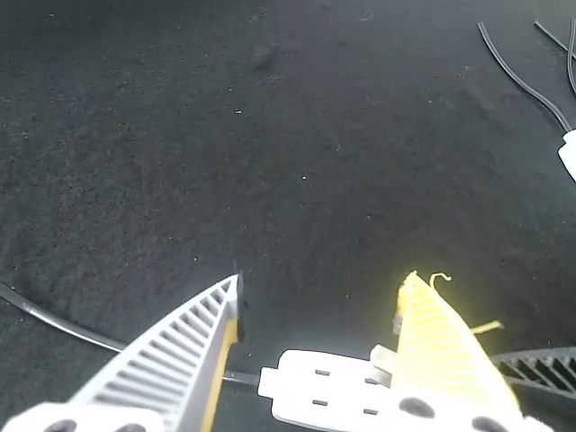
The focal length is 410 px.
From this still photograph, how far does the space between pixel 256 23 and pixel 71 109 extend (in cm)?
14.8

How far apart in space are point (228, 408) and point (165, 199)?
0.368 ft

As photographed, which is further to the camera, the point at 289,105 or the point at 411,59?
the point at 411,59

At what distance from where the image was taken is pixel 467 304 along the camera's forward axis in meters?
0.219

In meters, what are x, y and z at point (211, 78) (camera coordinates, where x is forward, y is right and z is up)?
(0.278, -0.045, 0.090)

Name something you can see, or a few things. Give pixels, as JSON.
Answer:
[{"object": "white outlet strip", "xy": [325, 397]}]

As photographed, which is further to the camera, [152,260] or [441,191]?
[441,191]

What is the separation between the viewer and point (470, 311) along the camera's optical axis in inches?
8.55

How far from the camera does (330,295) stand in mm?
213

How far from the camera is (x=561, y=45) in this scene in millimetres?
347

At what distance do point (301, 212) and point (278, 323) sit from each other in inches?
2.56

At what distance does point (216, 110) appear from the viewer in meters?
0.265

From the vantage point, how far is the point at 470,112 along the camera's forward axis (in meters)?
0.292

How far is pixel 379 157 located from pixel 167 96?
0.464 feet

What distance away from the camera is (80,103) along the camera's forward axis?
25.4cm

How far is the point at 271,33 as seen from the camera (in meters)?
0.308

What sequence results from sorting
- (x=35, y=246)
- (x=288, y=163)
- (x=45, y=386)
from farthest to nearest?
1. (x=288, y=163)
2. (x=35, y=246)
3. (x=45, y=386)

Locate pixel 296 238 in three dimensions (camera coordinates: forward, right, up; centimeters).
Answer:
(22.6, 1.0, -1.4)
